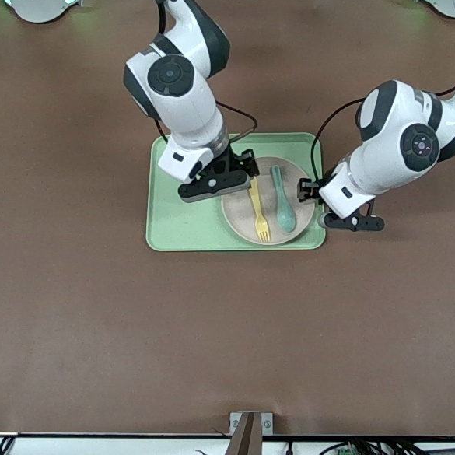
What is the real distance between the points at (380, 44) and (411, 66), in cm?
9.4
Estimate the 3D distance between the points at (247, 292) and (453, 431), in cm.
46.2
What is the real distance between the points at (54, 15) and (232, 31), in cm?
45.8
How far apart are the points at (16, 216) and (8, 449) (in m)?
0.461
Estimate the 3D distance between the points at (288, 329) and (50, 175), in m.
0.625
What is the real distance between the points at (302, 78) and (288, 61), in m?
0.058
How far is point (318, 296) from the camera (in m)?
1.049
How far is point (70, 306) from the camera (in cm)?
105.6
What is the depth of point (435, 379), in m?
0.993
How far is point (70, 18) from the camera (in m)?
1.308
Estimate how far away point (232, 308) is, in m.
1.048
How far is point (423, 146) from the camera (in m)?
0.747
